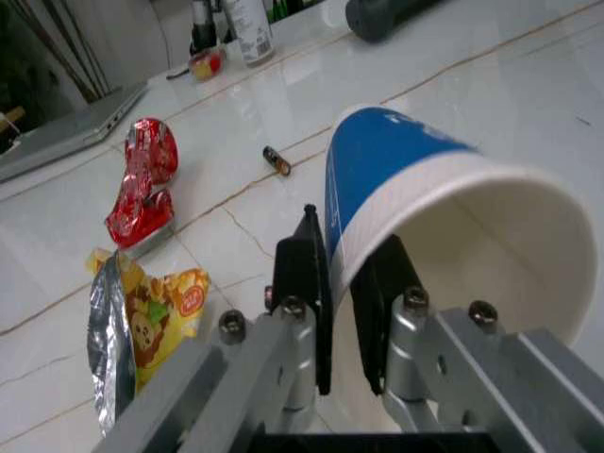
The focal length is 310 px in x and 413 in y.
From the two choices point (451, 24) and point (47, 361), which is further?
point (451, 24)

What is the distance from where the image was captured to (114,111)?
1.895 ft

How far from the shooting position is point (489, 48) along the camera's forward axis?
29.5cm

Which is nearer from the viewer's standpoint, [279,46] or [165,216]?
[165,216]

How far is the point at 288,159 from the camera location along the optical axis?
11.46 inches

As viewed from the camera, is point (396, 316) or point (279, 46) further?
point (279, 46)

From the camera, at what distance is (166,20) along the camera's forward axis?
2278mm

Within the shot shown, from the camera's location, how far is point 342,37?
1.489 ft

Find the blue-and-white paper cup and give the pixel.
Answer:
(444, 208)

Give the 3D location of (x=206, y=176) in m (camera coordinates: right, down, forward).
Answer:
(-0.100, -0.040, 0.322)

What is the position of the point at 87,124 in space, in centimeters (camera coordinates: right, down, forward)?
(-41.4, -15.0, 58.4)

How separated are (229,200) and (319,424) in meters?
0.181

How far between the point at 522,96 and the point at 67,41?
9.267ft

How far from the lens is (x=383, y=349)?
0.092 metres

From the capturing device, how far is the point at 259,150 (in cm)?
32.0

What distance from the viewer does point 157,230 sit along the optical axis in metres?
0.289

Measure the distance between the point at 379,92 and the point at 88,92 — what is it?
2.693 metres

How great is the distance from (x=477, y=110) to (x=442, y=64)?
84mm
